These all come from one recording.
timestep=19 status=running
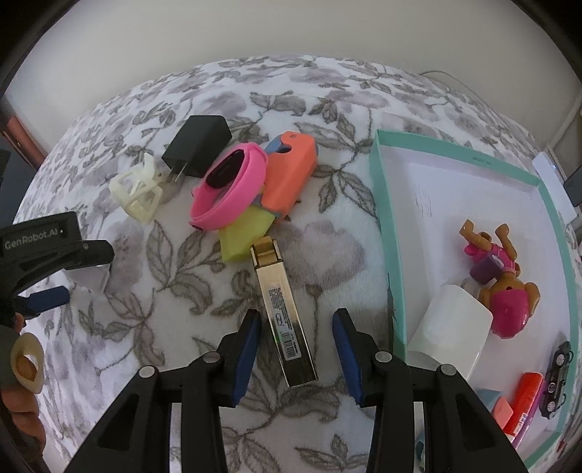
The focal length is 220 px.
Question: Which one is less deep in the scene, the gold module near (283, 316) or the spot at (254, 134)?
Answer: The gold module near (283, 316) is nearer the lens.

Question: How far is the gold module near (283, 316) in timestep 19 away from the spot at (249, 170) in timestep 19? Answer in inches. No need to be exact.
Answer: It comes to 3 in.

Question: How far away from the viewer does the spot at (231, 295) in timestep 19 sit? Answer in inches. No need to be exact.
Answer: I'd say 5 in.

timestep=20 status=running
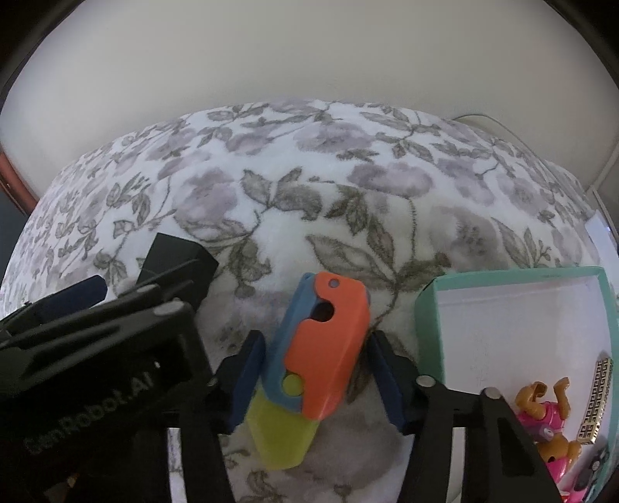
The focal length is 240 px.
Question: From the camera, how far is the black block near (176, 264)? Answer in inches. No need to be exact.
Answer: Its depth is about 5 in.

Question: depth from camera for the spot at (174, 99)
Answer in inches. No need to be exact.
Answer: Its depth is about 11 in.

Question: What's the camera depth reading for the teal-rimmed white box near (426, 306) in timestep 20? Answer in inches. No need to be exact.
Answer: Estimated at 4 in.

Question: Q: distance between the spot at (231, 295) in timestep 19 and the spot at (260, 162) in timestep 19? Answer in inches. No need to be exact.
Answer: It's about 3 in.

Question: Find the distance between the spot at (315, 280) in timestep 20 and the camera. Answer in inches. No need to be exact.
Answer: 5 in from the camera.

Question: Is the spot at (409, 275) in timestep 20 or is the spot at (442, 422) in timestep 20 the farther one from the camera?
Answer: The more distant is the spot at (409, 275) in timestep 20.

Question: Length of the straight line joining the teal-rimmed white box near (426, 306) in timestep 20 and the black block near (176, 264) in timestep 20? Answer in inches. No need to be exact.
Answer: It comes to 5 in.

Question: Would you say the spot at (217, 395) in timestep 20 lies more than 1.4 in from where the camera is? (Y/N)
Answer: Y

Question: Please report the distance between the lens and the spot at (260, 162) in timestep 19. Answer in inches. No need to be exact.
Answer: Somewhere near 5 in.

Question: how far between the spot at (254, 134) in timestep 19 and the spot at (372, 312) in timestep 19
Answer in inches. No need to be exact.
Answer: Looks like 7 in.

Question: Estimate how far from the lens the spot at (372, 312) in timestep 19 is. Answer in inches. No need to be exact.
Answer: 5 in.

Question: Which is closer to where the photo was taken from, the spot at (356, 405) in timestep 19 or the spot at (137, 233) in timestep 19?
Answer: the spot at (356, 405) in timestep 19

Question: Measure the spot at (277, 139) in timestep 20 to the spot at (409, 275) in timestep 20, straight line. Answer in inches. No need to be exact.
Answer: That's roughly 7 in.

